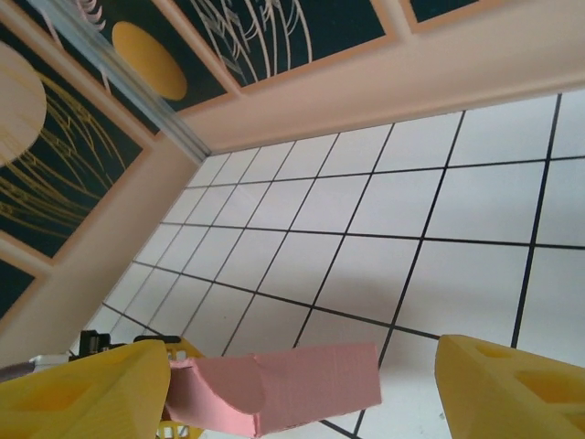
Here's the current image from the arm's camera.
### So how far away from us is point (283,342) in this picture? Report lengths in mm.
It's roughly 402mm from the lens.

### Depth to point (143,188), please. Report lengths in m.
I'd estimate 0.843m.

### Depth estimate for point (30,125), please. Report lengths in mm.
Around 690mm.

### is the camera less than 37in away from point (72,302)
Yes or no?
Yes

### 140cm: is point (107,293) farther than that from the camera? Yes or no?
No

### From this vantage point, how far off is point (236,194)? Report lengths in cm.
Point (236,194) sits about 67.7cm away.

